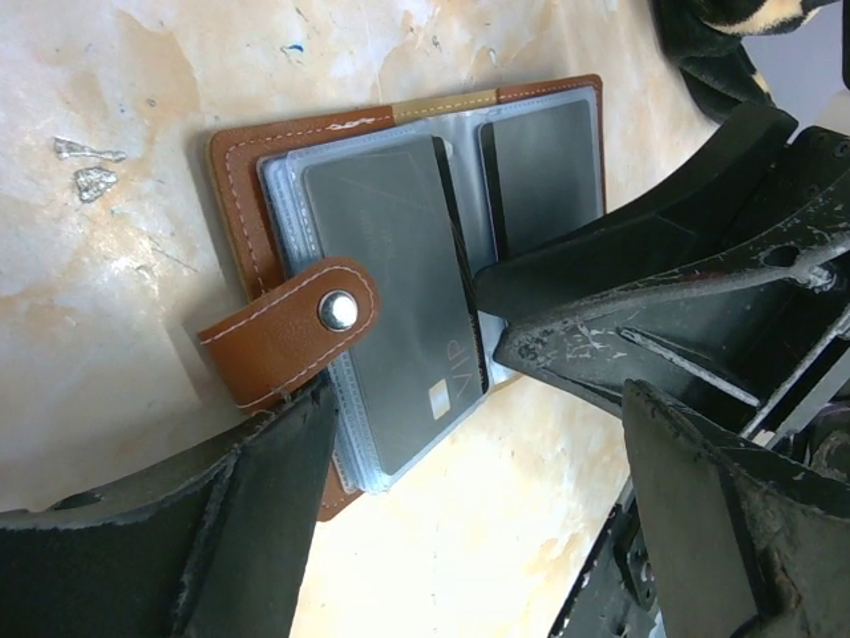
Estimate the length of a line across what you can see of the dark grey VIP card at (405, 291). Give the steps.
Actual size ≈ 8.7 cm
Edge pixels: (369, 152), (442, 431)
Apparent size = √((442 - 369)² + (431 - 152)²) = 288 px
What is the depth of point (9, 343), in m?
0.101
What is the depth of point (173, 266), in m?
0.122
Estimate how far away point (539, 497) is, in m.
0.258
